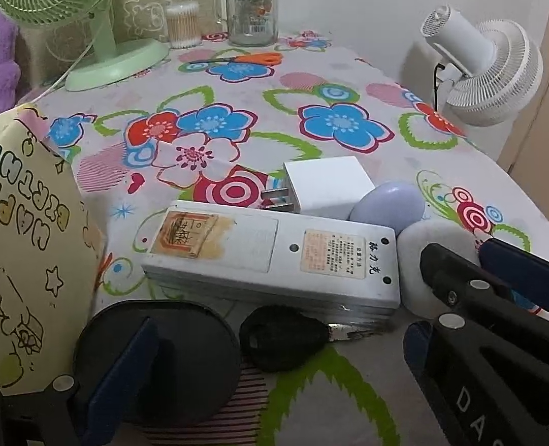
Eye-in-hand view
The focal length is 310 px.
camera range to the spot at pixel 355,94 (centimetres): 30.1
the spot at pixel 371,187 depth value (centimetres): 16.4
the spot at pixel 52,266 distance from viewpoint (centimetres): 10.5
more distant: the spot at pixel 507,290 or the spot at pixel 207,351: spot at pixel 207,351
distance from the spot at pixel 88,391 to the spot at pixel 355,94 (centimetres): 32.7
